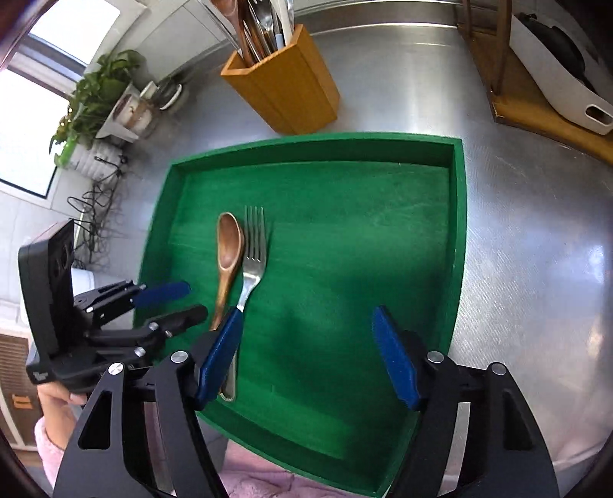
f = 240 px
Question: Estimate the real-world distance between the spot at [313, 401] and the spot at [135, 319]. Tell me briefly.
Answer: roughly 9.3 inches

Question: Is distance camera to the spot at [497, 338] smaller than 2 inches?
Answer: no

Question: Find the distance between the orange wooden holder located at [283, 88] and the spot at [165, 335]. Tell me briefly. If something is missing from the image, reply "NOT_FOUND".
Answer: About 8.7 inches, straight-line.

